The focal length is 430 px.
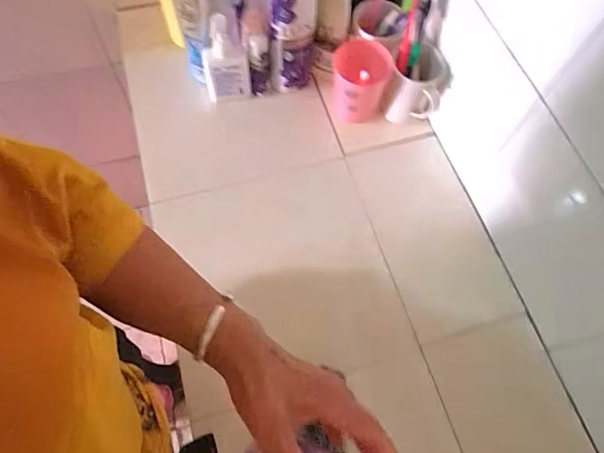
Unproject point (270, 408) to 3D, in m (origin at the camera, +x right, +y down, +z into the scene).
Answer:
(-0.021, 0.120, 0.288)

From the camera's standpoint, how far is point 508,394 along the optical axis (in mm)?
504

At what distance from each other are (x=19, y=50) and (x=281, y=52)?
40.0 centimetres

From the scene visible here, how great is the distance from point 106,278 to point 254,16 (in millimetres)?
442

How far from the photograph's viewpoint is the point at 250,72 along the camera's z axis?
2.140 ft

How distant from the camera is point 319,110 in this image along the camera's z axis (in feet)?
2.272

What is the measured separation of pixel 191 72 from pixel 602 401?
717 millimetres

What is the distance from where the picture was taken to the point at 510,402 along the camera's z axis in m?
0.504

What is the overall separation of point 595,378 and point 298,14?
1.869 ft

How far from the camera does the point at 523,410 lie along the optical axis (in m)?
0.499

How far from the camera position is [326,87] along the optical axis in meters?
0.746

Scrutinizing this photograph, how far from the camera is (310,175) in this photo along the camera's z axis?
0.658 metres

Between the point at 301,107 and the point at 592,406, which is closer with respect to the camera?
the point at 592,406

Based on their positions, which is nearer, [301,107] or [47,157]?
[47,157]

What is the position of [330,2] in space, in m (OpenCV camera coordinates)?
(0.039, -0.306, 0.586)

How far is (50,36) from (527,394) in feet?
2.661

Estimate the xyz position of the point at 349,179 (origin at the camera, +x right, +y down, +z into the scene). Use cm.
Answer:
(7.3, -7.2, 65.9)

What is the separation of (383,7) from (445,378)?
20.77 inches

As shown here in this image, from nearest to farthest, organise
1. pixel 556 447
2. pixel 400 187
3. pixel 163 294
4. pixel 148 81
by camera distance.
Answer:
1. pixel 163 294
2. pixel 556 447
3. pixel 400 187
4. pixel 148 81

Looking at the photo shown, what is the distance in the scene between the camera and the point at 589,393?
503mm

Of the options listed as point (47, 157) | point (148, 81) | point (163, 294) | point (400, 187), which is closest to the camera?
point (47, 157)

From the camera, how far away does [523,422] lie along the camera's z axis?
0.497 m

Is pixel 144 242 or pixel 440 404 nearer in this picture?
pixel 144 242
